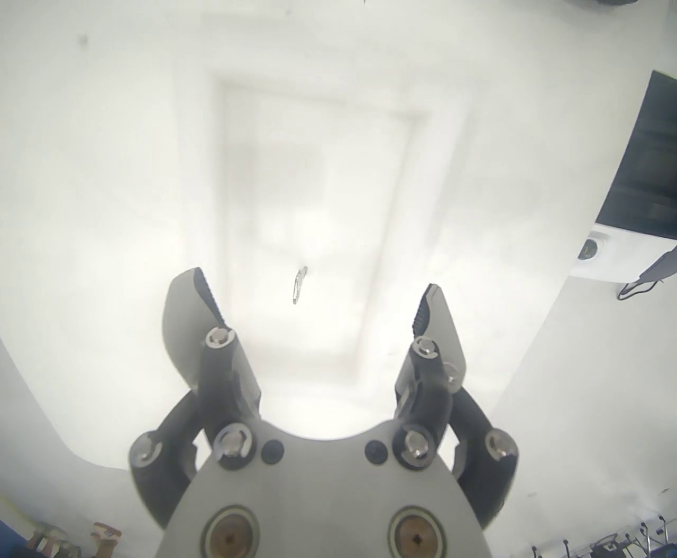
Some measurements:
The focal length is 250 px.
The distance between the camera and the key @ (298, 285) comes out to 22.8 centimetres.
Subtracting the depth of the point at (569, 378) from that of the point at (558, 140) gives -120.1 centimetres.
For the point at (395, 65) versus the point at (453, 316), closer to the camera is the point at (395, 65).
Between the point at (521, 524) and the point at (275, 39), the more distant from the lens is the point at (521, 524).
